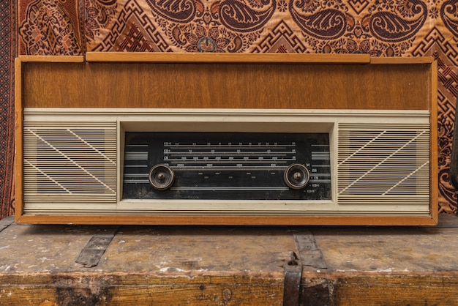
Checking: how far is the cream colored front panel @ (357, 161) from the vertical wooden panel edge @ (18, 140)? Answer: 19.1 inches
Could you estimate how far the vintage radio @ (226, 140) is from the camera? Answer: 27.6 inches
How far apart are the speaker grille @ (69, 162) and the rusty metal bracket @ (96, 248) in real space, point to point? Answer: 5.2 inches
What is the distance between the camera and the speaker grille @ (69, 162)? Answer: 26.4 inches
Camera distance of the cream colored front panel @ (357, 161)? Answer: 26.6 inches
